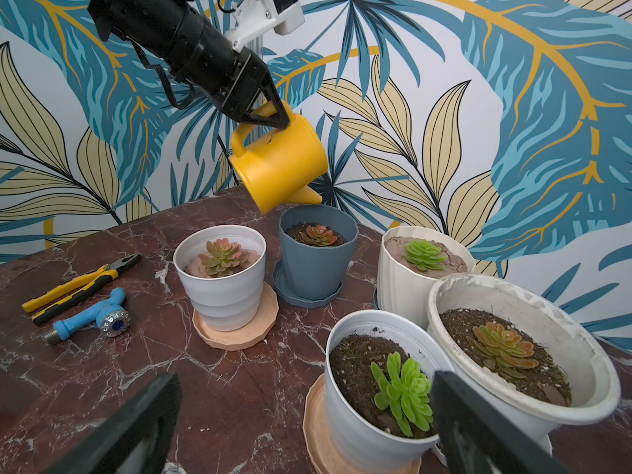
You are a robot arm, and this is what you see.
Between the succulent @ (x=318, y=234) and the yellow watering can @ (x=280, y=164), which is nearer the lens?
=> yellow watering can
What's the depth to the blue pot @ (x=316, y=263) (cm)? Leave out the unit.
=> 35.7
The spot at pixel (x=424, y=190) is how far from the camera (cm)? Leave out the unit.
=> 56.5
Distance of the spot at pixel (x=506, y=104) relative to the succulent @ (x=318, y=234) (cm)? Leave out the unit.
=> 35.3
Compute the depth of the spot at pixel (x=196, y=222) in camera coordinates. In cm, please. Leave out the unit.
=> 50.3
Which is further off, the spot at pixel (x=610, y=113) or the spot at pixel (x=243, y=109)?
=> spot at pixel (x=610, y=113)
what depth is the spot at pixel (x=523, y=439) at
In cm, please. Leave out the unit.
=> 6.6
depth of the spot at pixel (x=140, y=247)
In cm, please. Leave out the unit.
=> 45.0
